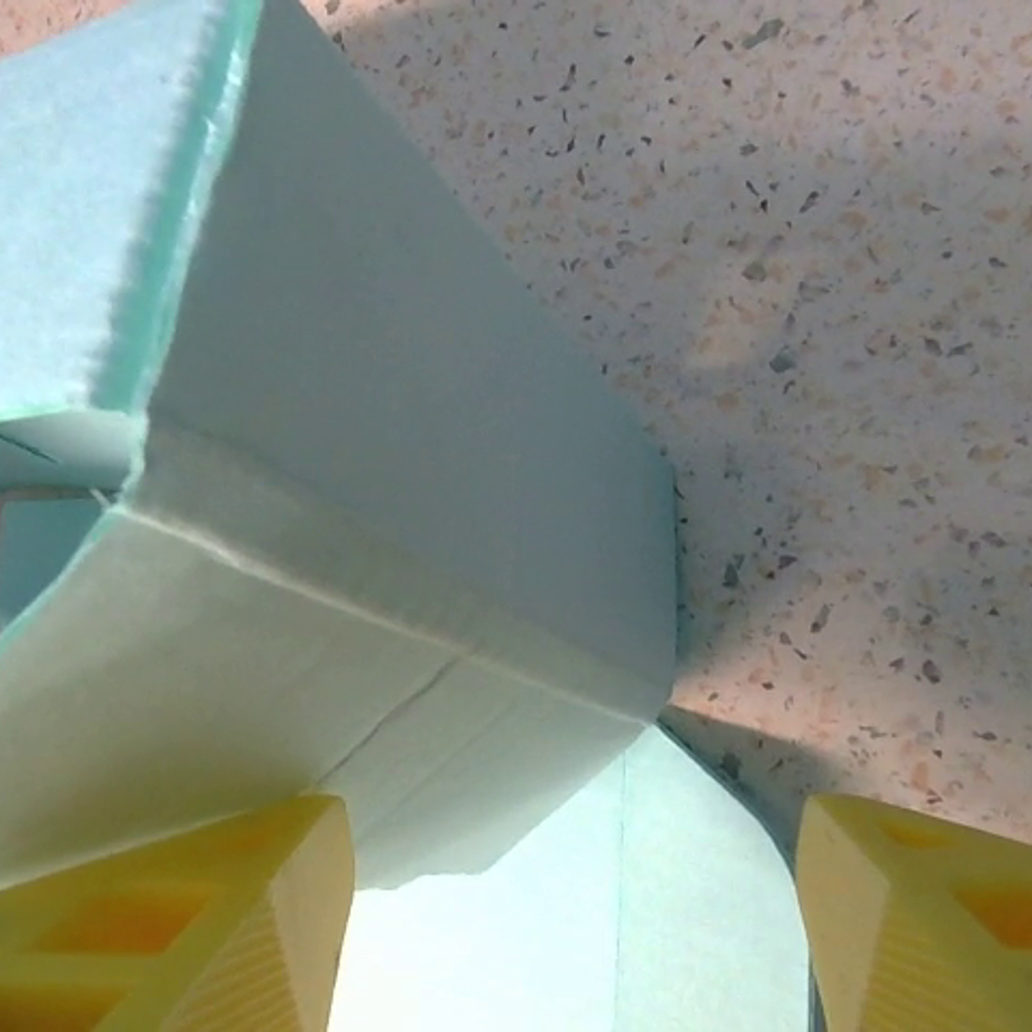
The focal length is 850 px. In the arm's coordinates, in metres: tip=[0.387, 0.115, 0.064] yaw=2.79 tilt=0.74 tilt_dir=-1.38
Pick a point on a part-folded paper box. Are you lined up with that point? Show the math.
Part-folded paper box: at (177, 280)
Going straight down, the gripper lands at: (707, 776)
Gap right in the image: about -0.004 m
Gap up in the image: about 0.044 m
Image right, in the arm's axes = (cos(yaw), sin(yaw)) = (cos(2.79), sin(2.79)) = (-0.939, 0.344)
Image up, in the arm's axes = (-sin(yaw), cos(yaw)) = (-0.344, -0.939)
Move = gap right * image right + gap up * image up = -0.004 * (-0.939, 0.344) + 0.044 * (-0.344, -0.939) = (-0.011, -0.043) m
Target = tip + move = (0.387, 0.115) + (-0.011, -0.043) = (0.376, 0.072) m
Distance to move = sqrt((-0.011)^2 + (-0.043)^2) = 0.044 m
Lined up (within 0.02 m)? 0.044 >= 0.02, so no
